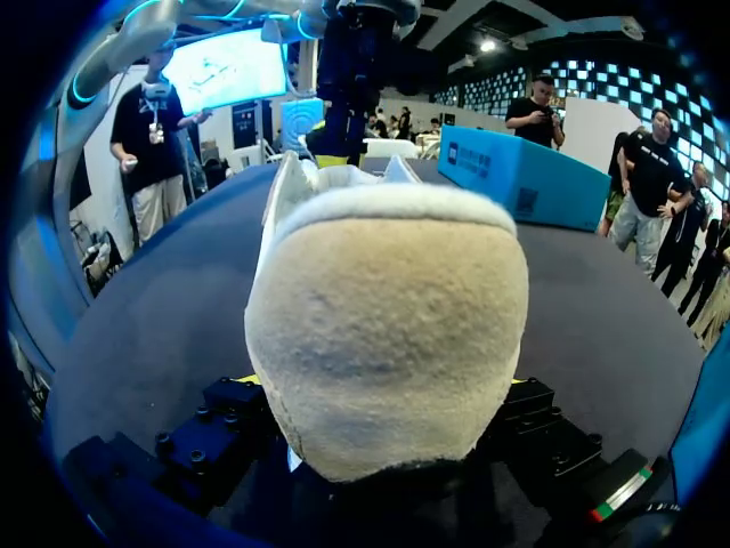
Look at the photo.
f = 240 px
(1) If I'm looking through this camera, how far away is the point at <483, 120>, in mm? No need to be exact. Reply in plain English.
Solution: In this image, the depth of the point at <483, 120> is roughly 4262mm.
(2) I need to know which of the point at <233, 268> and the point at <225, 112> is farther from the camera. Reply in plain English.
Solution: Of the point at <233, 268> and the point at <225, 112>, the camera is farther from the point at <225, 112>.
(3) How far is it from the point at <201, 190> over to the point at <518, 368>, in mm? No need to be exact. Reply in plain English.
Solution: Measured in 3D, the distance from the point at <201, 190> to the point at <518, 368> is 3008mm.
(4) Which is farther from the spot the photo was taken from, the point at <201, 190> or the point at <208, 444>? Reply in plain English.
Solution: Comparing how far the point at <201, 190> and the point at <208, 444> are from the camera, the farther is the point at <201, 190>.
(5) Distance of the point at <518, 368> from the lens, in mm? No need to be exact. Reply in plain English.
Solution: Relative to the camera, the point at <518, 368> sits at a depth of 138mm.
(6) Need depth of the point at <583, 233> from the camera. Report lengths in mm. No need to be exact. Reply in plain English.
Solution: From the viewpoint of this photo, the point at <583, 233> is 362mm away.
